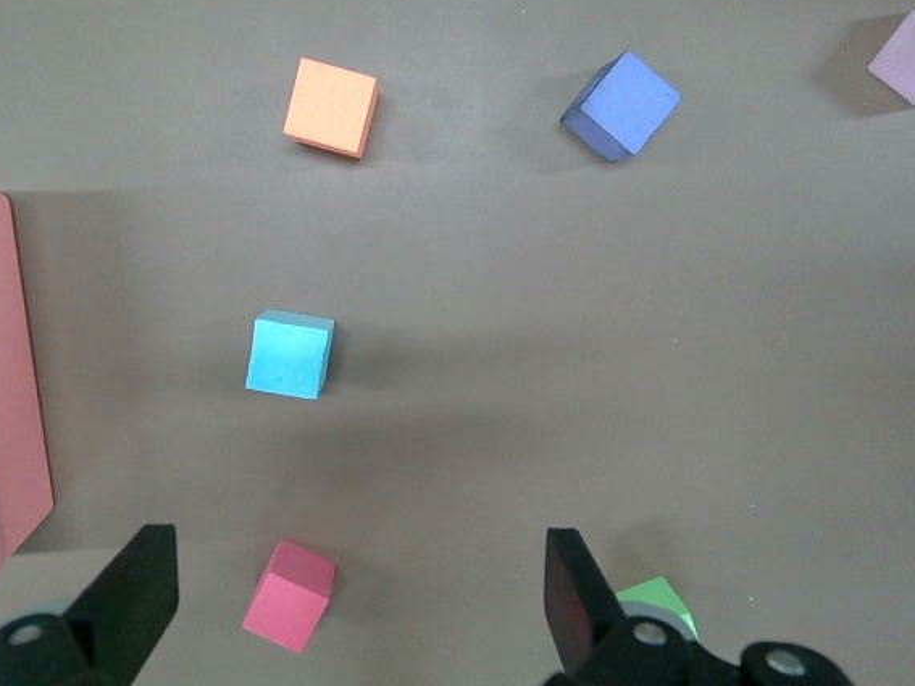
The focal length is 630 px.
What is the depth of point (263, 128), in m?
0.547
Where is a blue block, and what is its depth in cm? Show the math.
Location: (626, 104)
Edge pixels: (589, 146), (652, 72)
Size in pixels = √((652 − 589)² + (146 − 72)²) = 97 px
Physical size ≈ 7.5 cm
Distance = focal length × physical size / size in pixels = 630 × 7.5 / 97 = 48.7 cm
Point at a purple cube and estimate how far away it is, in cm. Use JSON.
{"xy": [891, 65], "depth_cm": 55.1}
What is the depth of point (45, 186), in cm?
55.0
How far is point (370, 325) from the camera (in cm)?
57.4
